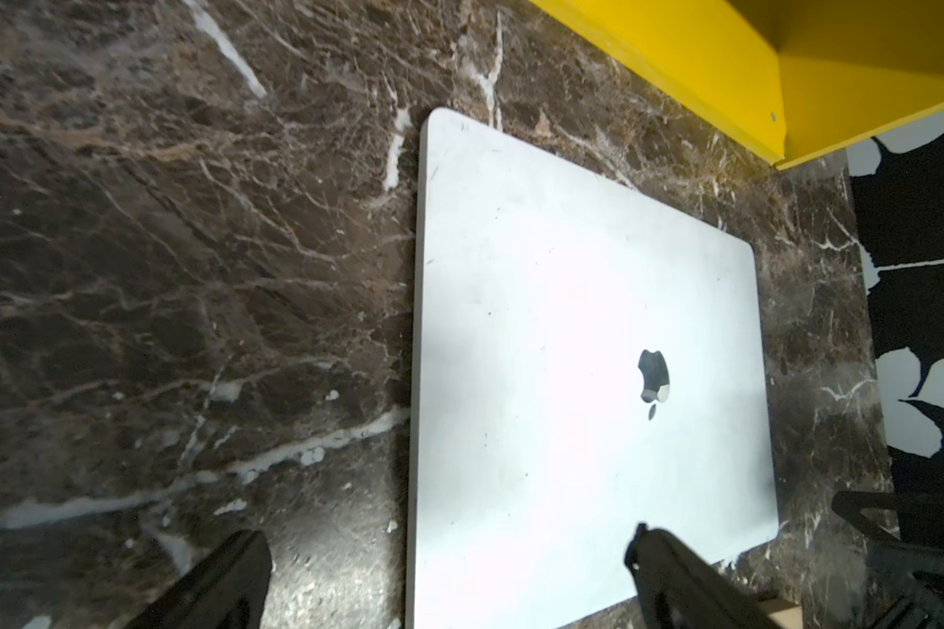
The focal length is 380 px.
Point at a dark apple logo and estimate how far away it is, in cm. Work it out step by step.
Pixel: (653, 364)
Edges: (651, 352), (656, 400)
Size in pixels = sqrt((656 - 651)^2 + (400 - 352)^2) = 48 px
Actual size ≈ 2.6 cm
Depth = focal length * actual size / size in pixels = 380 * 2.6 / 48 = 20.6 cm
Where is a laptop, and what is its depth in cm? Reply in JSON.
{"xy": [593, 417], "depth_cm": 19.3}
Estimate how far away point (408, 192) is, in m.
0.169
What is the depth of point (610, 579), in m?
0.190
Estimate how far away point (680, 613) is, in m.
0.080
